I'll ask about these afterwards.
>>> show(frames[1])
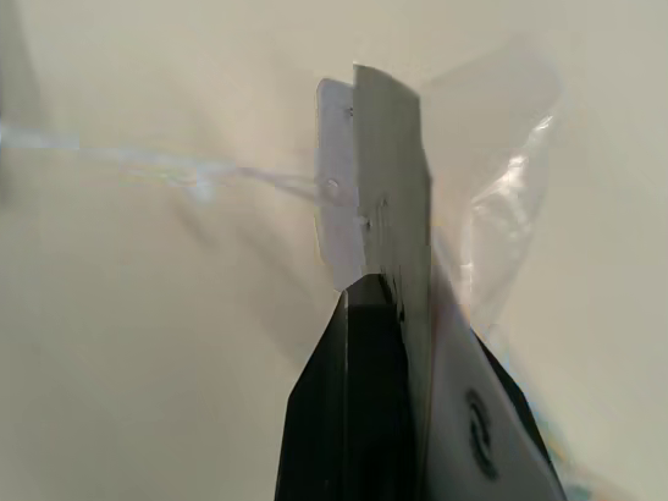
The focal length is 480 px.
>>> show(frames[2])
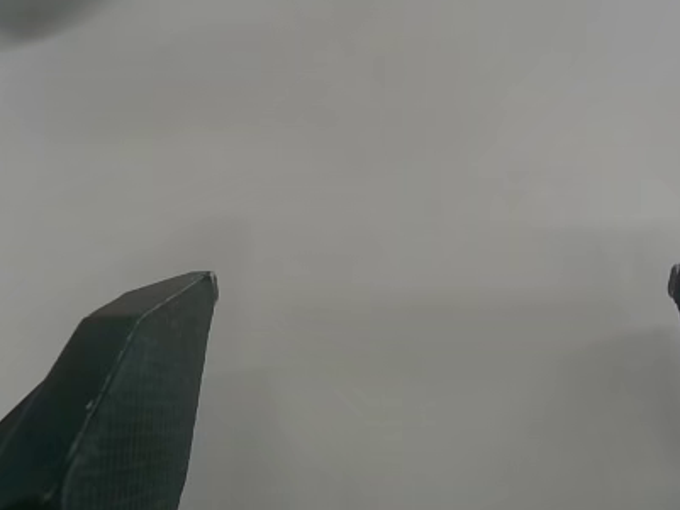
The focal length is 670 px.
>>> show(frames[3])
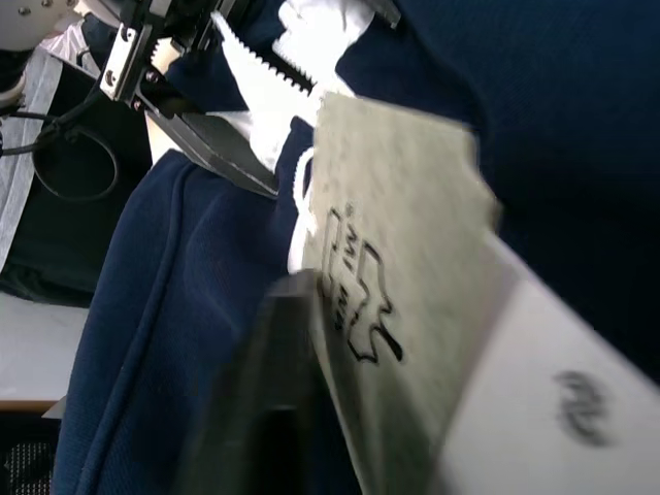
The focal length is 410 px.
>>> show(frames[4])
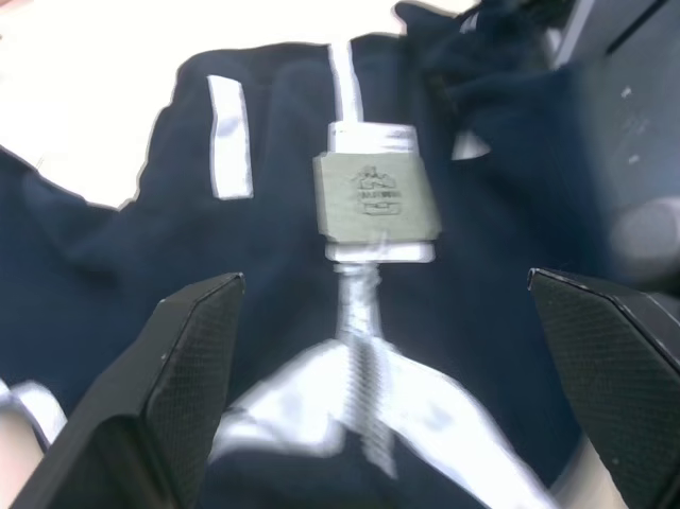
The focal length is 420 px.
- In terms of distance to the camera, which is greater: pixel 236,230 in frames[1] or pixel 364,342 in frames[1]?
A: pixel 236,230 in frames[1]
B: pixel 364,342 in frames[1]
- A
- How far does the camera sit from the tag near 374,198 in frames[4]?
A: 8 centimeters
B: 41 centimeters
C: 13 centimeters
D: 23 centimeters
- D
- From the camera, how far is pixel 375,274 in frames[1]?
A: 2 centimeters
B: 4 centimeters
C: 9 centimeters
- C
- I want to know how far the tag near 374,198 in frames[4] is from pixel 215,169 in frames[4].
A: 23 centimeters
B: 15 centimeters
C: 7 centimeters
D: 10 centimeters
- D
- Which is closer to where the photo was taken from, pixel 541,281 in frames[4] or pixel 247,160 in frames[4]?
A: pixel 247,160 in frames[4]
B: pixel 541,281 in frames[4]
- B
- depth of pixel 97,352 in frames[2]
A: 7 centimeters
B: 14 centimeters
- A
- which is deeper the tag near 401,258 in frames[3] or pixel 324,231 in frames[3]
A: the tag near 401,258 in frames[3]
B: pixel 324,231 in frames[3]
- B
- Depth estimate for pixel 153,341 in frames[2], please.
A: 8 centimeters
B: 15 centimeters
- A
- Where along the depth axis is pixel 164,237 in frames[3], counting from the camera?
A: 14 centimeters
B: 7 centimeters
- A
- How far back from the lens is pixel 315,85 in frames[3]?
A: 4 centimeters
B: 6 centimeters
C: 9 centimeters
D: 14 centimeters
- D
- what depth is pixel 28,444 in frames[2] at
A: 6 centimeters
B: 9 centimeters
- A
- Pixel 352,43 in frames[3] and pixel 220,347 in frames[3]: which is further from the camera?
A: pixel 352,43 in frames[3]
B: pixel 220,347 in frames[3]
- A
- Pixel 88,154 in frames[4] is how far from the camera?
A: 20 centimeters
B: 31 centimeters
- B
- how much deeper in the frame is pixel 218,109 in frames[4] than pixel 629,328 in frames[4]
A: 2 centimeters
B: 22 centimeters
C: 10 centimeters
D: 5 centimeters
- B
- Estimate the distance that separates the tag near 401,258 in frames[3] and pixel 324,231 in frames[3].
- 3 centimeters
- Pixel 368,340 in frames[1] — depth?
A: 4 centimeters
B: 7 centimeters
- B
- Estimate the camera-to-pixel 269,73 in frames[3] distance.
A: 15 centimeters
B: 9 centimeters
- A
